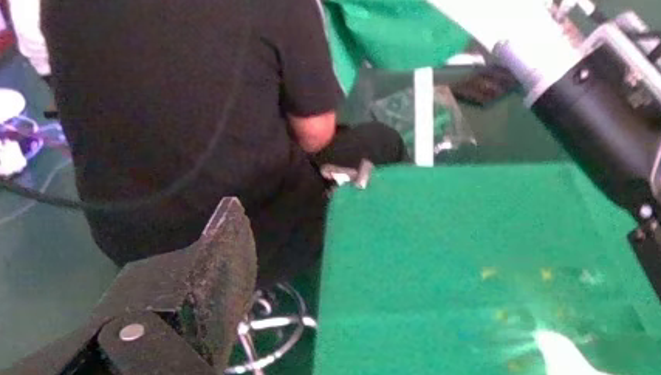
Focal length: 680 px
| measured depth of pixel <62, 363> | 10.2 centimetres |
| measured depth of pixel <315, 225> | 117.9 centimetres |
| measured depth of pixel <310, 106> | 110.4 centimetres |
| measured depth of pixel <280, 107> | 111.5 centimetres |
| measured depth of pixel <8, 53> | 327.9 centimetres |
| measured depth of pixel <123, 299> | 11.6 centimetres |
